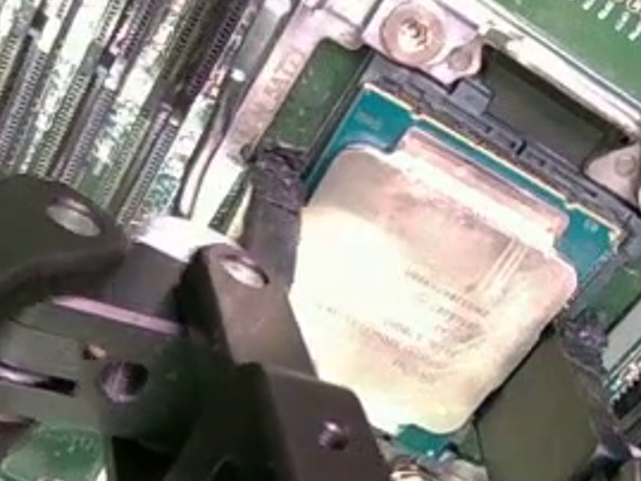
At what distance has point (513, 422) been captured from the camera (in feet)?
0.473

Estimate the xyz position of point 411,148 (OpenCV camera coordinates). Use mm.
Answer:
(13, -13, 137)

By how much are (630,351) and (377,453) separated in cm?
8.7

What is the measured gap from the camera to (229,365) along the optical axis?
0.093 meters

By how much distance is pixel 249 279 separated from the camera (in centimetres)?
11.1

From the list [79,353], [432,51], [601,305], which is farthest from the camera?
[601,305]

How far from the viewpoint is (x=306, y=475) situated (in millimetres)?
76

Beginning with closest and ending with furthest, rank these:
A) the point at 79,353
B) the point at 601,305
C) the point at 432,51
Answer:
the point at 79,353 < the point at 432,51 < the point at 601,305

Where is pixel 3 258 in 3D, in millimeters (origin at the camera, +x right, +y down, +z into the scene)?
(-31, 2, 93)

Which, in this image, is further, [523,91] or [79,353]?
[523,91]

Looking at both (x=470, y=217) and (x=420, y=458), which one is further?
(x=420, y=458)

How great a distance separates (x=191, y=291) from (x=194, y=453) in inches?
0.84

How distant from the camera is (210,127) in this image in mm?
143

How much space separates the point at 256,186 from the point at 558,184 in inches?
1.75

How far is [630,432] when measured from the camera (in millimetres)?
165

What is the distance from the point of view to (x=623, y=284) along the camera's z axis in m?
0.152

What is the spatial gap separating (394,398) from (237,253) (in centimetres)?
4.9

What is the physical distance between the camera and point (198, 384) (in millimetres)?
102

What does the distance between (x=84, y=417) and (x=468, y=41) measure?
7.1 centimetres

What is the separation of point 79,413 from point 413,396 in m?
0.064

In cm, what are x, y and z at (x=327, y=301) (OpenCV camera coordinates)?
(0.1, 0.9, 14.3)

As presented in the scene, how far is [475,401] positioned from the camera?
151mm
